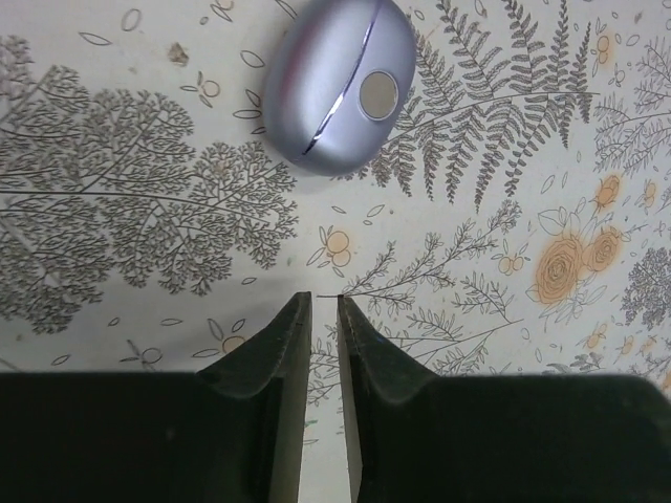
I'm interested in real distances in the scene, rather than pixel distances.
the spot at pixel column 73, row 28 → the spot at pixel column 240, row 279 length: 96 mm
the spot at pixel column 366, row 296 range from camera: 191 mm
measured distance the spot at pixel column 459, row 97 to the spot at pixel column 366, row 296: 99 mm
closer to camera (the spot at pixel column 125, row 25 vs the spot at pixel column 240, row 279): The spot at pixel column 125, row 25
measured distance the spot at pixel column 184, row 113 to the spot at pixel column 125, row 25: 30 mm
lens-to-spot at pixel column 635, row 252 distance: 277 mm
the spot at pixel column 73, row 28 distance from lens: 120 mm
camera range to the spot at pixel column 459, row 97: 183 mm
